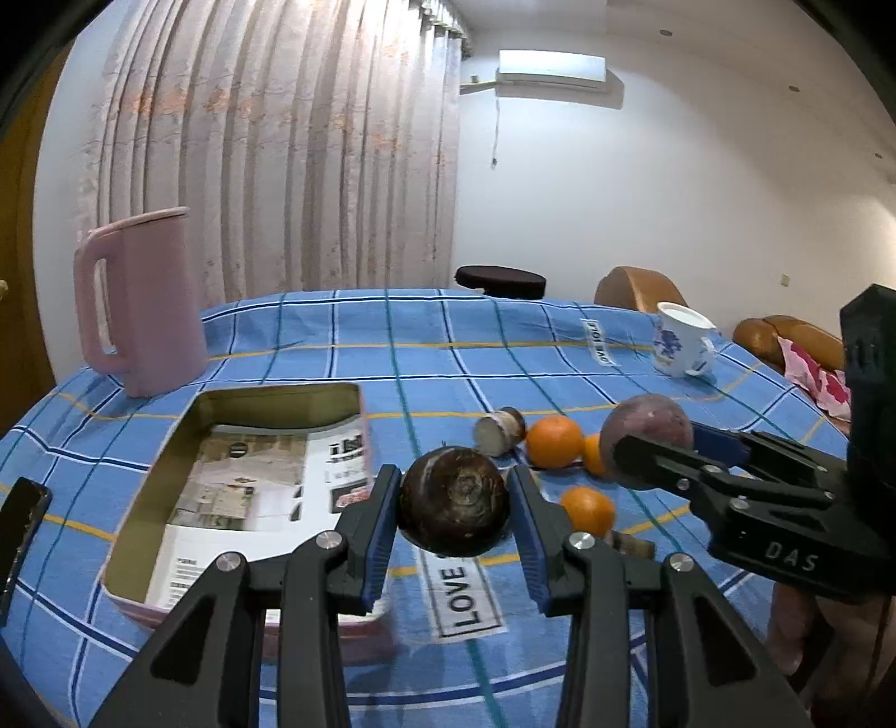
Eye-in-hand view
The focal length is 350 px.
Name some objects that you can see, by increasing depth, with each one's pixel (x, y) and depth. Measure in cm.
orange fruit: [589, 510]; 19.1 cm
newspaper: [256, 493]; 20.8 cm
orange fruit: [554, 441]; 25.1 cm
orange fruit: [593, 463]; 25.1 cm
white mug: [682, 345]; 43.2 cm
brown leather chair: [631, 288]; 134.8 cm
black round stool: [496, 281]; 208.8 cm

